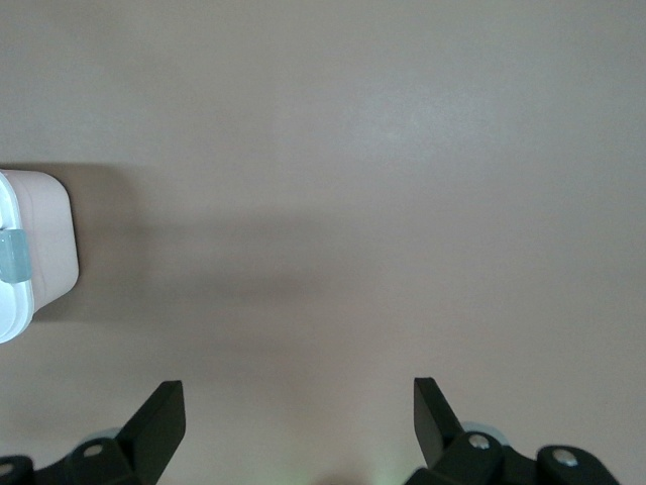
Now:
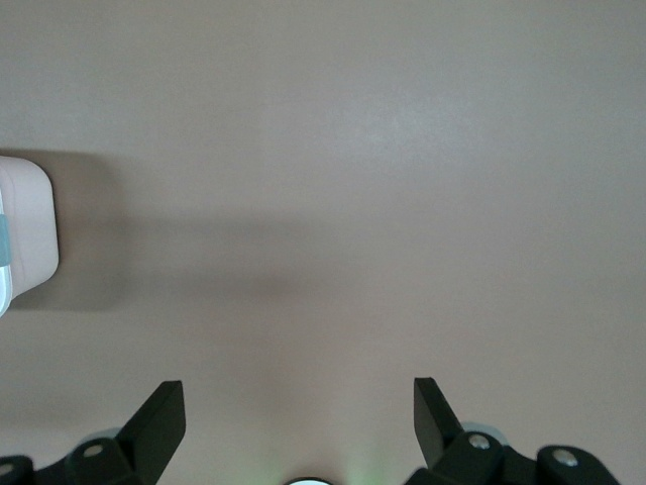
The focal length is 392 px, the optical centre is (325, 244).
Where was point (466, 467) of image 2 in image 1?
on the gripper
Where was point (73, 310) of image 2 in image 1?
[94, 321]
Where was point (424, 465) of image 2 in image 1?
on the gripper
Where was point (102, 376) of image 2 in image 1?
[124, 386]
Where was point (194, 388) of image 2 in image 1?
[214, 397]
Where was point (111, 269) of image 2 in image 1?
[130, 279]
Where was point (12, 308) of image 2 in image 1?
[35, 321]
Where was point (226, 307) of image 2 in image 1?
[245, 315]
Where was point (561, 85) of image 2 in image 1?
[589, 71]
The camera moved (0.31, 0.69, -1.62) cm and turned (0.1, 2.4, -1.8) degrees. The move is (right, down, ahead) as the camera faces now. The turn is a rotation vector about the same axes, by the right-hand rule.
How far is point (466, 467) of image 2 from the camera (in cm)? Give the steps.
In image 1: it moves with the camera, so can't triangulate
Depth by eye ≈ 9.6 cm
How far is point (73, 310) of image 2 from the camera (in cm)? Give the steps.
In image 1: (94, 321)
Lens distortion: small
With the camera's turn undone = (94, 321) rotated by (-0.1, -2.4, 1.8) degrees = (69, 316)
Shift in y = 316 - 310 = 6 px, too small to triangulate
Depth by eye ≈ 65.0 cm
